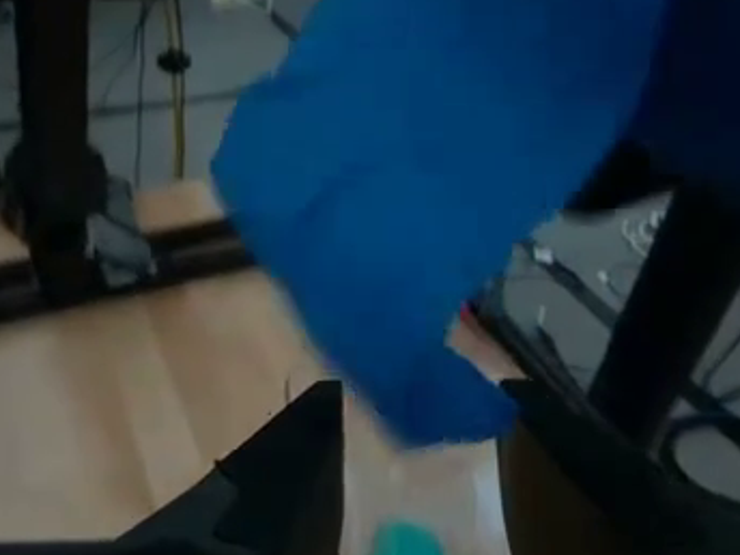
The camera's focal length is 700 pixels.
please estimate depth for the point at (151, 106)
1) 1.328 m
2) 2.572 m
2) 2.572 m
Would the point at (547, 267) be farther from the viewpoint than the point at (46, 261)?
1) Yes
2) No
1) Yes
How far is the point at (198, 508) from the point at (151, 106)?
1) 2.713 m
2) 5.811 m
1) 2.713 m
